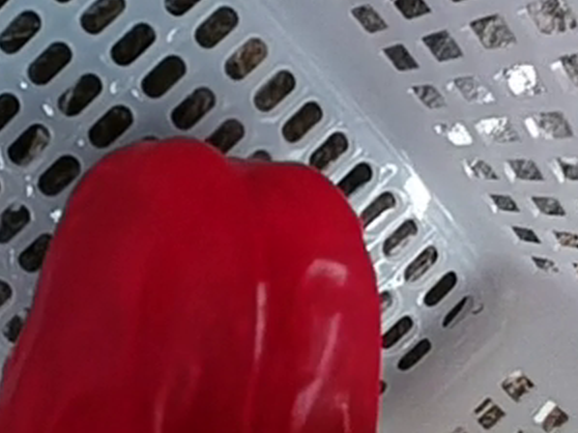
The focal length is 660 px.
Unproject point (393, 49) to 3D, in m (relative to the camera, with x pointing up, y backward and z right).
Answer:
(0.033, -0.131, 0.022)

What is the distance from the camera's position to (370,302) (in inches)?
4.36

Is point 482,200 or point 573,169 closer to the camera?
point 573,169

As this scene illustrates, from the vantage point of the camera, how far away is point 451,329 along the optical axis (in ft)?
0.563

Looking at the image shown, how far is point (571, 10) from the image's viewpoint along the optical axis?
0.090 meters

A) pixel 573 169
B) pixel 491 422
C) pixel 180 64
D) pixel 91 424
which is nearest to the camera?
pixel 91 424

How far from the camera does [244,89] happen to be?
0.143m

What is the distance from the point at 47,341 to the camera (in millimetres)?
99

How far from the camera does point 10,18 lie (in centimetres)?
12.7

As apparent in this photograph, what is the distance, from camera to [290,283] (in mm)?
102

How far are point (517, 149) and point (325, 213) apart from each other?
0.046m

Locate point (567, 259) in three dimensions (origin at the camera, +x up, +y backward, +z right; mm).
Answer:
(-10, -143, 64)

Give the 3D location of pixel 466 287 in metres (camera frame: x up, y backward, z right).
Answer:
(-0.018, -0.169, 0.047)

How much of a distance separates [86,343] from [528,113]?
86 mm

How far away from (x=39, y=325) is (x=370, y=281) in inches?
2.17

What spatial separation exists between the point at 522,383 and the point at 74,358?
0.384 feet

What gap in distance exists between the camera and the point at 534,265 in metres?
0.156

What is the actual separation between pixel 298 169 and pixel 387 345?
0.074 m

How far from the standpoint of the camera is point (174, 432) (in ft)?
0.306

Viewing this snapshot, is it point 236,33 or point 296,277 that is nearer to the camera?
point 296,277

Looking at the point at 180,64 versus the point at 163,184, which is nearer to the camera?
the point at 163,184

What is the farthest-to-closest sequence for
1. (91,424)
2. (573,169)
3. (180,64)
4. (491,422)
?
1. (491,422)
2. (180,64)
3. (573,169)
4. (91,424)

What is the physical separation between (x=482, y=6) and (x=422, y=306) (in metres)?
0.085
